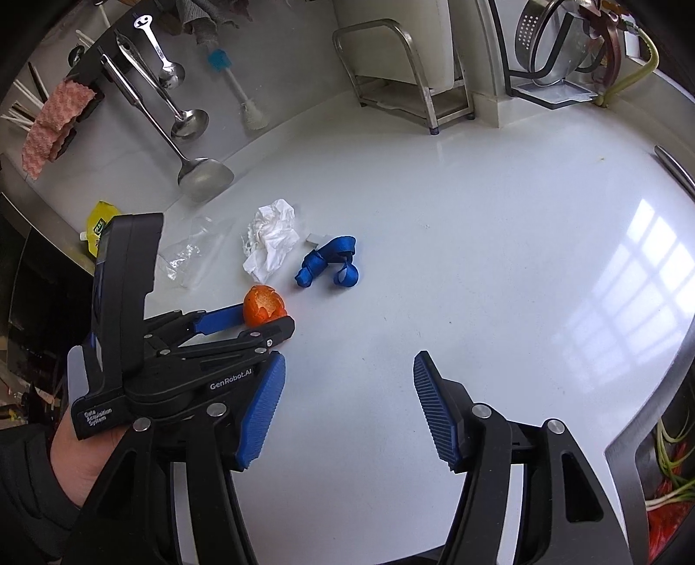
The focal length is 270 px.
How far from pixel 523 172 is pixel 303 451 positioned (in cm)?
32.6

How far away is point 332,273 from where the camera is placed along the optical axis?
0.776 ft

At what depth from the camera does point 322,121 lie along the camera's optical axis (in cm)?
42.8

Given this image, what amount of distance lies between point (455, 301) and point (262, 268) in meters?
0.178

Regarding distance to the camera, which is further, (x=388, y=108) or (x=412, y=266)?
(x=388, y=108)

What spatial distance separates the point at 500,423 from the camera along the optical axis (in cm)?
6.7

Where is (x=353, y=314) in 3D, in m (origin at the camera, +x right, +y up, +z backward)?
(0.004, -0.014, -0.208)

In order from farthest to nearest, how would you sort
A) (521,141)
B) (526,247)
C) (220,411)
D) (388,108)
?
(388,108) → (521,141) → (526,247) → (220,411)

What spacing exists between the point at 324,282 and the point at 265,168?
0.998 ft

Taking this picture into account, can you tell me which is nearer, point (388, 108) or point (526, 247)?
point (526, 247)

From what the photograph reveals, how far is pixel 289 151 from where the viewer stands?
0.413 m

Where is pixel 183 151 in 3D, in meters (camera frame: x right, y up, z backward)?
(-0.306, 0.266, -0.368)

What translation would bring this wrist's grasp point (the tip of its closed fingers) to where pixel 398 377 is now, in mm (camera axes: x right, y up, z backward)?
(32, -18, -43)

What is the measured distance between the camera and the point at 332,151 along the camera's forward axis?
0.354 metres

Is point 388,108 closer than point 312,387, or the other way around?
point 312,387

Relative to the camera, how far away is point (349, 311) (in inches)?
8.30

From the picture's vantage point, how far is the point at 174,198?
1.423 feet

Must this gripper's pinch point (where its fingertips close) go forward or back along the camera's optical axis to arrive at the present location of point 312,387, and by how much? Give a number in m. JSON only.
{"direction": "forward", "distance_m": 0.061}

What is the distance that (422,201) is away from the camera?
24.0cm

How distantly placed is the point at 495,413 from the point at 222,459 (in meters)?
0.085

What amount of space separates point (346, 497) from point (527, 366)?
14.7 centimetres

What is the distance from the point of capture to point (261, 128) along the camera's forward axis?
404 mm

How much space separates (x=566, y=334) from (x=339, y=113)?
503 mm

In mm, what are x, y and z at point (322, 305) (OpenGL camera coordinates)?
(-23, -7, -224)

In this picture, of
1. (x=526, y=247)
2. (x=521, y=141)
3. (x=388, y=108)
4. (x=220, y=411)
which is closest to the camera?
(x=220, y=411)

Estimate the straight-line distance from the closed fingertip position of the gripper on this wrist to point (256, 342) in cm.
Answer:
7.1

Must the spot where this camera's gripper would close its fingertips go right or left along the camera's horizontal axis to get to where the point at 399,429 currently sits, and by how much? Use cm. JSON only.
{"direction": "right", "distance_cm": 3.1}
